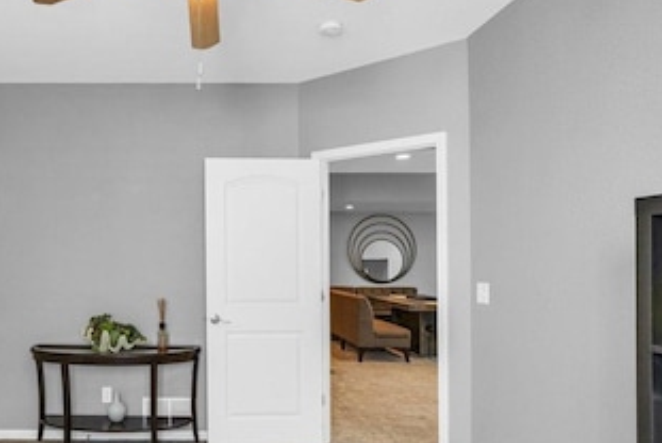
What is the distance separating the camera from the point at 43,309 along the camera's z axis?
3931 millimetres

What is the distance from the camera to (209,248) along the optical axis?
3.98 m

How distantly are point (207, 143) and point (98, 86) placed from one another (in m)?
0.87

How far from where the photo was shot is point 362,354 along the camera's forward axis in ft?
25.2

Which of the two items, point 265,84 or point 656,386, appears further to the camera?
point 265,84

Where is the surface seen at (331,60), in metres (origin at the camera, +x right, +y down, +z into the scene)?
(-0.03, -1.00, 3.98)

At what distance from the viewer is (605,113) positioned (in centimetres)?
263

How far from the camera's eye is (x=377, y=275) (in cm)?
1037

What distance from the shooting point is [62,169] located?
13.2 ft

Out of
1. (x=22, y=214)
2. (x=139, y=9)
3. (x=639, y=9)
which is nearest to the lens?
(x=639, y=9)

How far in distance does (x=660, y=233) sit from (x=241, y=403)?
292 centimetres

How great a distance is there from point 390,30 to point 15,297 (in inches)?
116

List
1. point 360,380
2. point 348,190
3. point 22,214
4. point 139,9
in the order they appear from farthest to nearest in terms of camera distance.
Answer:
1. point 348,190
2. point 360,380
3. point 22,214
4. point 139,9

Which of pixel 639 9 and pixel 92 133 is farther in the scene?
pixel 92 133

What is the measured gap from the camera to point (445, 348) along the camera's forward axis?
376cm

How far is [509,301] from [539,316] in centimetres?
26

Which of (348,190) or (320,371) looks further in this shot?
(348,190)

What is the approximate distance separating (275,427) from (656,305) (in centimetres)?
285

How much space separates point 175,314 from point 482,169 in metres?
2.16

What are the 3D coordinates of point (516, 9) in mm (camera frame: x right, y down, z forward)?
(832, -997, 3241)

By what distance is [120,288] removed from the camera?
407cm

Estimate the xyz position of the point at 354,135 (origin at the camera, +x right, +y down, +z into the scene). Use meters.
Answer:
(0.12, -0.55, 4.13)

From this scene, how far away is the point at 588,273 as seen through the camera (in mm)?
2695
